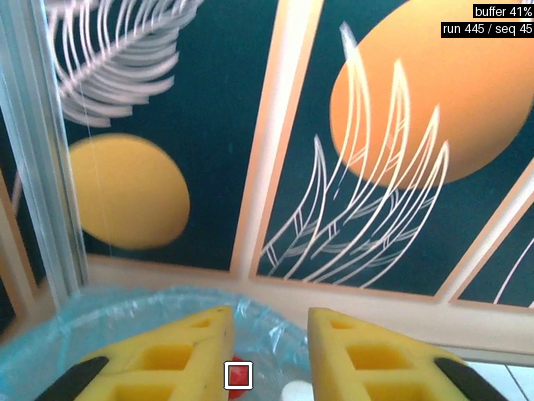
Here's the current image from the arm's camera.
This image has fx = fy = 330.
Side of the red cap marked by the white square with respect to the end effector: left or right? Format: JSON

{"answer": "left"}

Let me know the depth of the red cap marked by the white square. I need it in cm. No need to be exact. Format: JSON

{"answer_cm": 25}

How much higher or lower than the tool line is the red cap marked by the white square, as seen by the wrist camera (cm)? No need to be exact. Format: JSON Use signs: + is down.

{"down_cm": 16}

